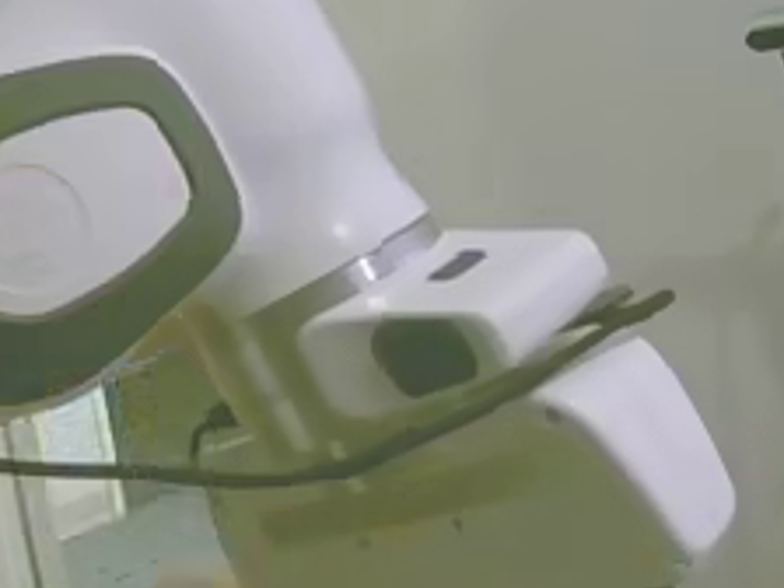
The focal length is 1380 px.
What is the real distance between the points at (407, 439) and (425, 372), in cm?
4.1
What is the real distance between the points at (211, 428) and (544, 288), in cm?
16.4
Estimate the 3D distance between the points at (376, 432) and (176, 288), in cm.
8.3
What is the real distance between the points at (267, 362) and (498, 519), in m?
0.09
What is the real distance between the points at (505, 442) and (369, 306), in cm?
5.7
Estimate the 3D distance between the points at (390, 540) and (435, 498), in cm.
2.8
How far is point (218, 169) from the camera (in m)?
0.39
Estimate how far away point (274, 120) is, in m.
0.40
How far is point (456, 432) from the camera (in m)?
0.40
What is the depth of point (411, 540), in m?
0.45
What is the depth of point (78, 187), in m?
0.36
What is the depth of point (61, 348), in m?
0.36
